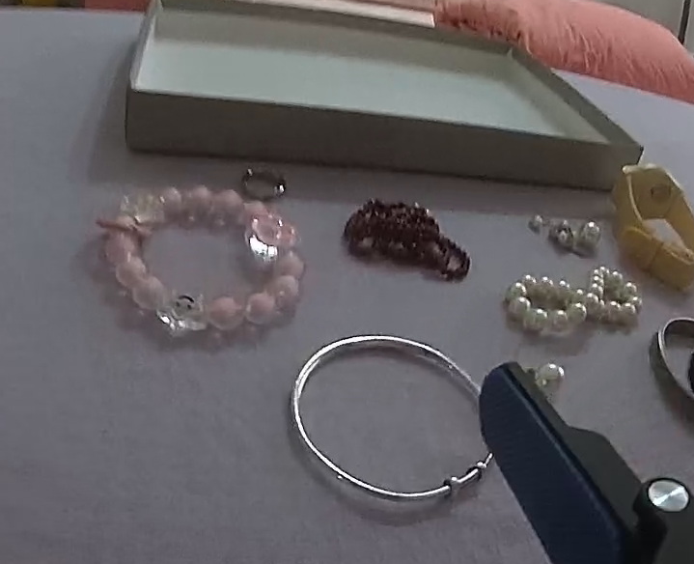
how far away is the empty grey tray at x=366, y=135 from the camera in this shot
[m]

0.307

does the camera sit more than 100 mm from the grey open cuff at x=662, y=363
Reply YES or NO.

YES

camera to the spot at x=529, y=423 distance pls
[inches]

3.9

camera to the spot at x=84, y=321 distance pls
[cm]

19.6

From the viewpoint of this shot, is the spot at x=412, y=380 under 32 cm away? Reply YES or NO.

YES

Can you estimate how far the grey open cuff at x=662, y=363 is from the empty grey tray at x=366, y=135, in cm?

19.0

